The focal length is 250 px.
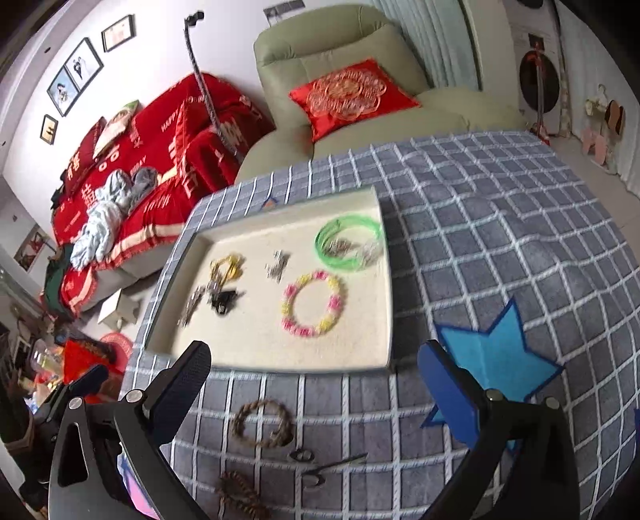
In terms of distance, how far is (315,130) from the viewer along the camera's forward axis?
0.780 m

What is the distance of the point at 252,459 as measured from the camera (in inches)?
6.61

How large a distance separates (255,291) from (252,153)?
0.658m

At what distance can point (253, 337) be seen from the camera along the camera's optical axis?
24.3cm

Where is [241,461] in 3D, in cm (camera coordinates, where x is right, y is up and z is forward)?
(-6.5, -17.1, 16.8)

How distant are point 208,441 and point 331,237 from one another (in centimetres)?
26.4

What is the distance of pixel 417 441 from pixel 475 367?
7.3 centimetres

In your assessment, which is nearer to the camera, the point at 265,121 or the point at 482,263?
the point at 482,263

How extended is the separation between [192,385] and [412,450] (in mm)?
157

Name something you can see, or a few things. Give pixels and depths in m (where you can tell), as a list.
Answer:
- thin hairpin (336, 466): 0.147 m
- small ring (302, 455)
- rope bracelet (262, 404)
- brown beads (236, 496)

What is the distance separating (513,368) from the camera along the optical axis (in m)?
0.137

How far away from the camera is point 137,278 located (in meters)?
1.297

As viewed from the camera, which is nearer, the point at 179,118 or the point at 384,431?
the point at 384,431

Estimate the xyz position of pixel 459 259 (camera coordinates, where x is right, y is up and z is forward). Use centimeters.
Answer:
(14.5, 1.3, 21.3)

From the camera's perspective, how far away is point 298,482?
0.145m

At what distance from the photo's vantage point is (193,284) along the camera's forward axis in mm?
337

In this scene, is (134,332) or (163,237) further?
(134,332)

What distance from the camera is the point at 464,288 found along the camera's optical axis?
0.195m
